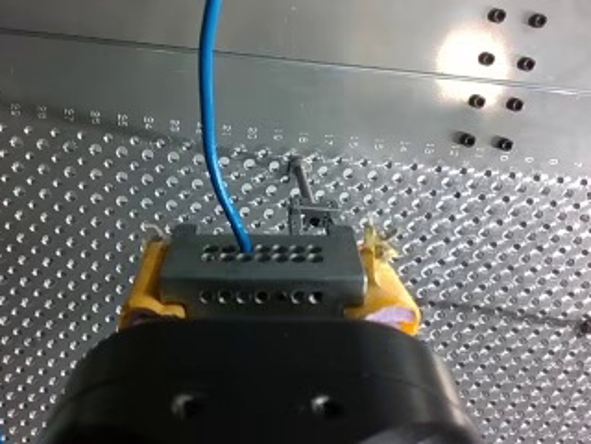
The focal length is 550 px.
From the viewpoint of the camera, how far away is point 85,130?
445 millimetres

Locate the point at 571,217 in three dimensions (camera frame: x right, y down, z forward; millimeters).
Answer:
(236, -4, 494)

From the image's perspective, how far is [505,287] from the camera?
1.692ft

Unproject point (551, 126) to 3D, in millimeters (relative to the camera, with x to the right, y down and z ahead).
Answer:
(206, -77, 466)

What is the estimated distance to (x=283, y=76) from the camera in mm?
441

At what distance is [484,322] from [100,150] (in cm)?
37.7

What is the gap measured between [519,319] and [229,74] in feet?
1.123

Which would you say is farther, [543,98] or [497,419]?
[497,419]

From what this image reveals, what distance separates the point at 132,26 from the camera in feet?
1.381

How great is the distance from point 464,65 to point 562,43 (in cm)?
7.4

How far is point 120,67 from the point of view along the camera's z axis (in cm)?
43.1

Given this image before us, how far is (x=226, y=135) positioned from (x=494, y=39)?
21.9 cm

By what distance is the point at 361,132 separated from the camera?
1.508 ft

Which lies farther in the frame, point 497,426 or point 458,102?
point 497,426

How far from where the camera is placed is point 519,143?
0.470 metres

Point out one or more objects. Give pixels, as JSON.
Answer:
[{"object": "dark grey rectangular connector", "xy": [253, 271]}]

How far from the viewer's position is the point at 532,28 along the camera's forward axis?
439 mm
